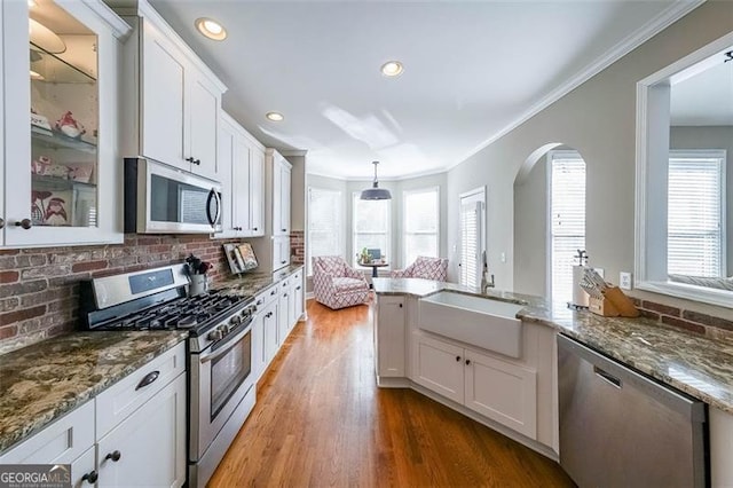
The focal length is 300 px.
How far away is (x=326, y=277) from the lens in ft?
18.7

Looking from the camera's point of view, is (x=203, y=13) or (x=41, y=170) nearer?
(x=41, y=170)

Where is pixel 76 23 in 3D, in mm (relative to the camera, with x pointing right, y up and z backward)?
(-1282, 974, -1346)

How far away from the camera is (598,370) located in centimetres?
148

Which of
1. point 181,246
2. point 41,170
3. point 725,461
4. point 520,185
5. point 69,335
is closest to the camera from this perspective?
point 725,461

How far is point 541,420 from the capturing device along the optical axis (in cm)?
190

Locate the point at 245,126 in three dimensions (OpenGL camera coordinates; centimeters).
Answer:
(-148, 144, -373)

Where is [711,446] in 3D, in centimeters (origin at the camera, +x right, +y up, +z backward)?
(119, -70, -105)

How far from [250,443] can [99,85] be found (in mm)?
2250

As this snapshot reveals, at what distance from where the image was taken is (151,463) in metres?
1.34

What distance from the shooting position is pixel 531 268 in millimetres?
3619

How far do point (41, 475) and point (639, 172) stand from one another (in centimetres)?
310

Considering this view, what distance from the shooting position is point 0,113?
102cm

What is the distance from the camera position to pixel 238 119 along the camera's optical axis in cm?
350

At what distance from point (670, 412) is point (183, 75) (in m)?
2.97

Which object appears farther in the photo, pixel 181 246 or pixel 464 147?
pixel 464 147

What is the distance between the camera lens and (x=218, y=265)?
335cm

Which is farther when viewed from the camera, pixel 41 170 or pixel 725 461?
pixel 41 170

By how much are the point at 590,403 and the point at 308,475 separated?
62.5 inches

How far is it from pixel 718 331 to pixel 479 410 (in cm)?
140

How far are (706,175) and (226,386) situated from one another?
4888 millimetres

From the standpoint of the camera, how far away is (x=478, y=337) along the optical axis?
2176 mm

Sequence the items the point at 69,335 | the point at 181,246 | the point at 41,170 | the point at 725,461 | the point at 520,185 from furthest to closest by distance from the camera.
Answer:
the point at 520,185, the point at 181,246, the point at 69,335, the point at 41,170, the point at 725,461
